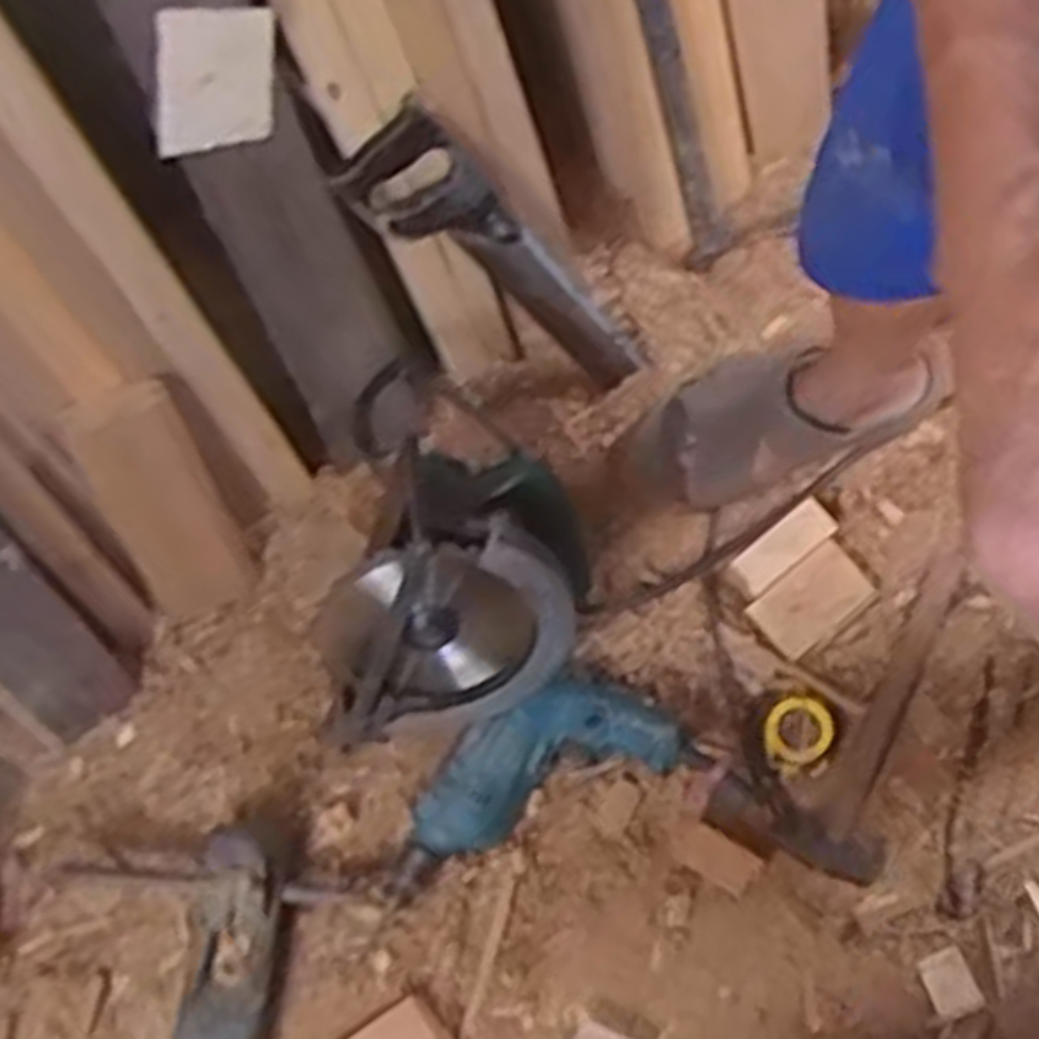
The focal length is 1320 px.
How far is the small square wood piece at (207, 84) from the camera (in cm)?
88.8
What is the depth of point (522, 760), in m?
1.050
